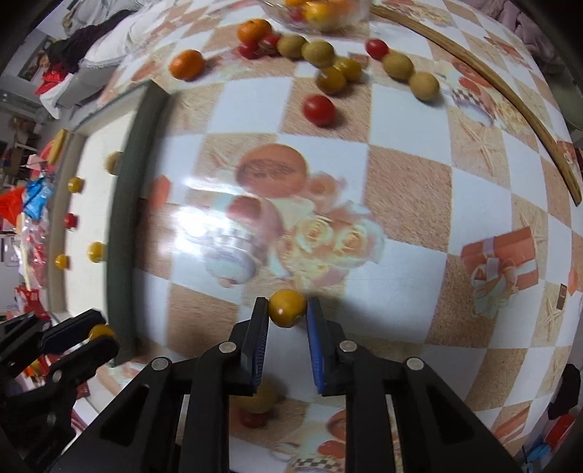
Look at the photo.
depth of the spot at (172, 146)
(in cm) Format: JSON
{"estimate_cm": 17.2}
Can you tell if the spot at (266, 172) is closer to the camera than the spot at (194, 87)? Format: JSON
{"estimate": true}
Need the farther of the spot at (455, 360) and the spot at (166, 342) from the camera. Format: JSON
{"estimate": "spot at (166, 342)"}
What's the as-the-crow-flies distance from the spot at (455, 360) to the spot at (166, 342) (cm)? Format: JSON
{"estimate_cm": 23.5}
